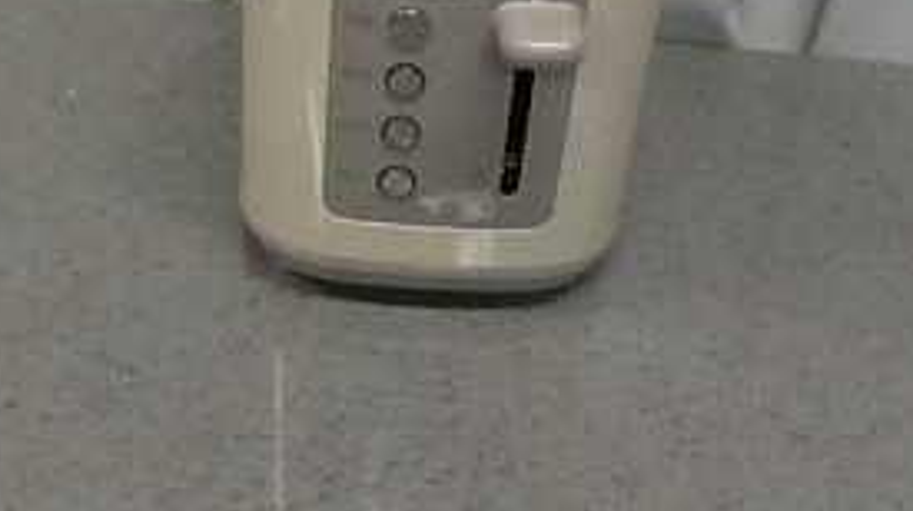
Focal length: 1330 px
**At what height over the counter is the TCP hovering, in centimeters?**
25.1 centimeters

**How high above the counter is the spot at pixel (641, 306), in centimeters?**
0.0 centimeters

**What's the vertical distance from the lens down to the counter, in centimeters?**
32.1 centimeters

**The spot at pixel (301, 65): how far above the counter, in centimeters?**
10.7 centimeters

